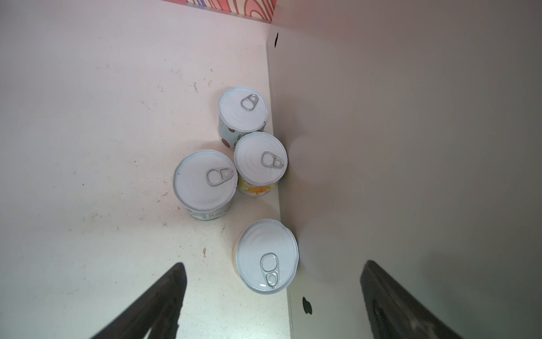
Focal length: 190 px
[request] How far does the spot at <148, 137> lie from the point of view of this shot?
[reply] 0.290 metres
[request] How far into the scene is the spot at <416, 258>, counting from the camera?
[reply] 0.095 metres
[request] Depth to the spot at <142, 328>, please.
[reply] 0.068 metres
[request] I need the actual distance from the spot at <416, 258> to the spot at <213, 168>, not the on-screen one.
[reply] 0.207 metres
[request] Say the depth of the spot at <265, 310>.
[reply] 0.250 metres
[request] How far from the camera would you say the spot at <480, 153> is?
[reply] 0.072 metres
[request] Assess if the spot at <213, 168> is at a larger distance from the camera than the spot at <185, 17>. True or false?
[reply] false
